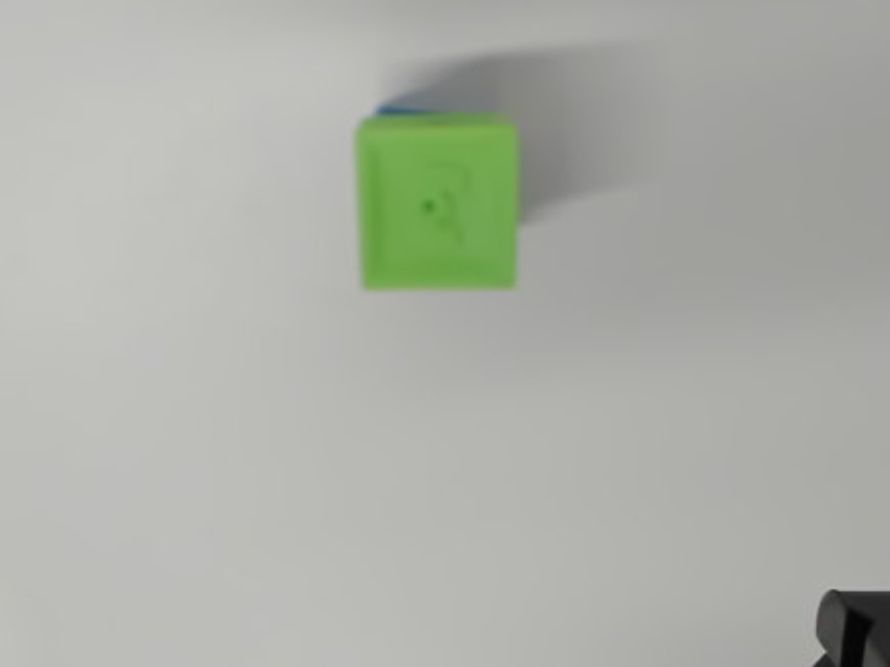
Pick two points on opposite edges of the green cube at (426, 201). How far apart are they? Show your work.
Physical size ≈ 5.4 cm
Edges: (359, 201), (518, 201)
Size in the image = 518 − 359 = 159 px
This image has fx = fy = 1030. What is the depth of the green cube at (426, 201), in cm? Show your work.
Depth = focal length × physical size / size in the image = 1030 × 5.4 / 159 = 35.0 cm
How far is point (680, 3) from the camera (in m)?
0.429
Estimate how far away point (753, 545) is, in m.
0.497
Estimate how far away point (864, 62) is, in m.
0.433
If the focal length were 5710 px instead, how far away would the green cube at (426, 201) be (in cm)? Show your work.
Depth = focal length × physical size / size in the image = 5710 × 5.4 / 159 = 193.9 cm
